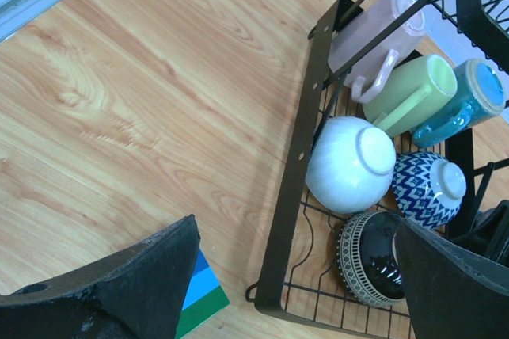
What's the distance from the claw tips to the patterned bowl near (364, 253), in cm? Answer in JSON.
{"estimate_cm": 22.9}
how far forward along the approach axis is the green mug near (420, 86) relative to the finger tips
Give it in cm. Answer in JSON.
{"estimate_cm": 26.4}
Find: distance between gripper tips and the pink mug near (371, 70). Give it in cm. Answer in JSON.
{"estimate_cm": 33.1}
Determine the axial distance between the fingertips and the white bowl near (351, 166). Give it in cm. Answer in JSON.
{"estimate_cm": 16.1}
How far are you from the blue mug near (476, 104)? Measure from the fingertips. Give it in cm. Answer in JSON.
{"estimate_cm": 37.9}
